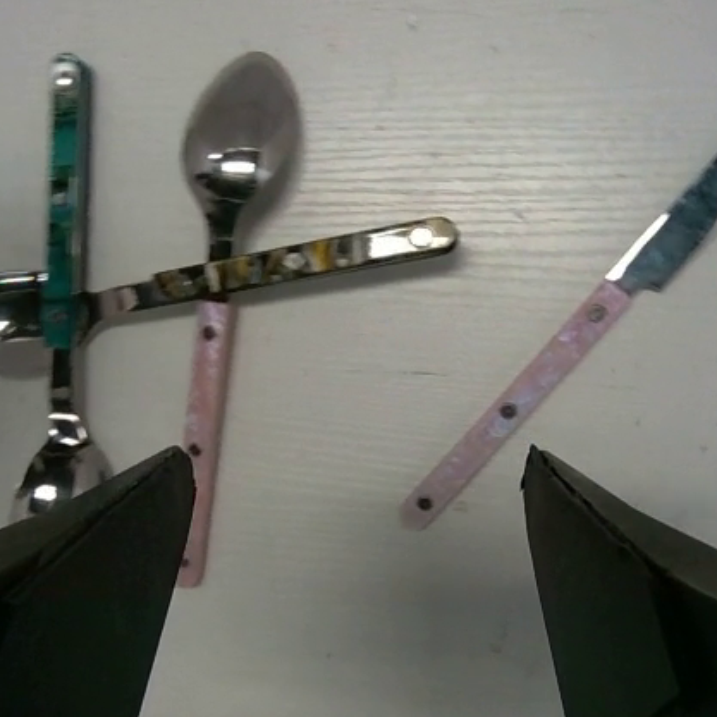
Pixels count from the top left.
Check whether the camera can see a knife handle.
=> Yep.
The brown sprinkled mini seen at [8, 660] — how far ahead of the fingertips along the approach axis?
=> I can't see the brown sprinkled mini here.
